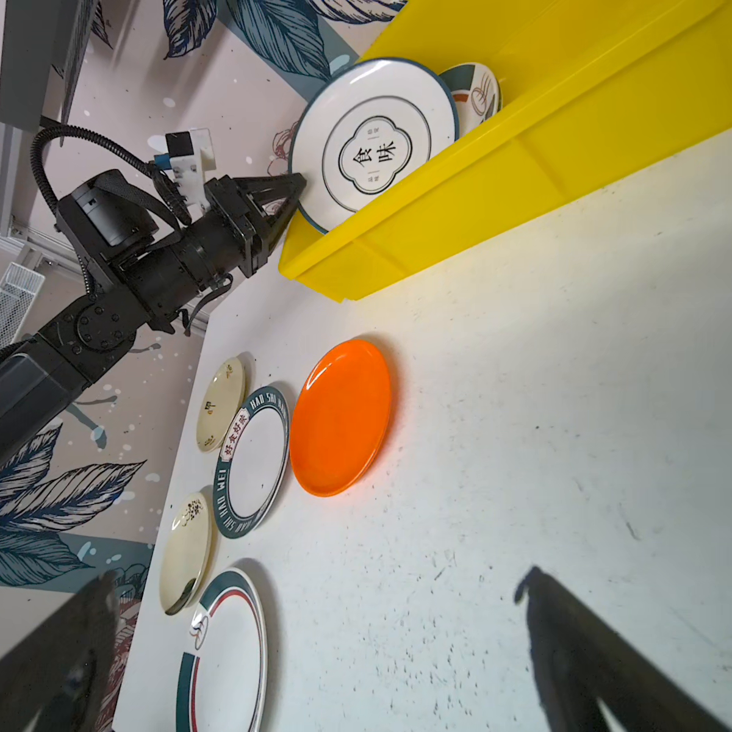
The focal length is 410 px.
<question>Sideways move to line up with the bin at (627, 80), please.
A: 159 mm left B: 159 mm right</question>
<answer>B</answer>
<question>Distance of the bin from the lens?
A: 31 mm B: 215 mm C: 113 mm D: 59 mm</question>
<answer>B</answer>
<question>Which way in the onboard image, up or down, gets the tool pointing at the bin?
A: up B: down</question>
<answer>A</answer>
